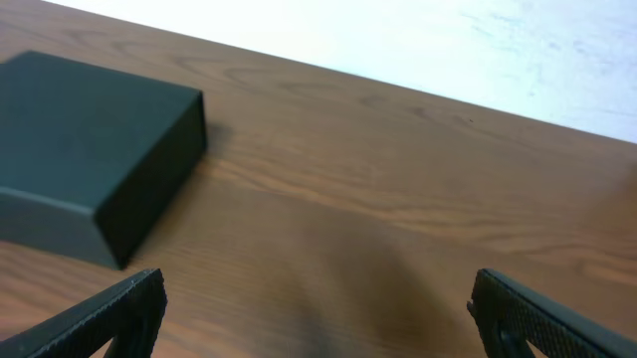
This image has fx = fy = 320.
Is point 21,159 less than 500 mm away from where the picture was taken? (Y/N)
Y

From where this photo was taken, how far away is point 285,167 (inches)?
15.8 in

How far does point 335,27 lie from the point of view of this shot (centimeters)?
57.1 cm

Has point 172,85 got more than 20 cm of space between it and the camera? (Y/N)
Y

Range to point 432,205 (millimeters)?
394 mm

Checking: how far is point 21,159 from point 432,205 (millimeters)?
397 mm

